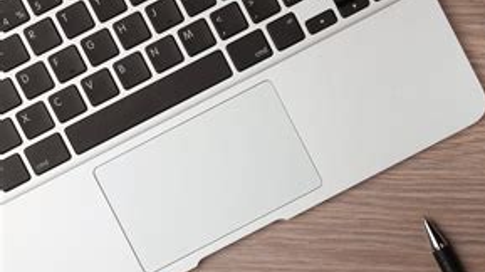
The range from the camera to the black keyboard key at pixel (148, 103) is 73cm.
The range from the camera to the spot at pixel (386, 46) is 73cm.
The range from the camera to the spot at pixel (249, 68) is 73cm.
